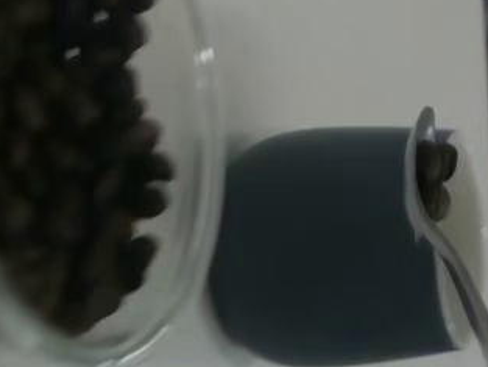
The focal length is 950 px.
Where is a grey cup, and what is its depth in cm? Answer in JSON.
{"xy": [326, 253], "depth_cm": 32.8}
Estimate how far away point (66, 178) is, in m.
0.166
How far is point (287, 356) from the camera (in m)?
0.357
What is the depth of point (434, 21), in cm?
67.0
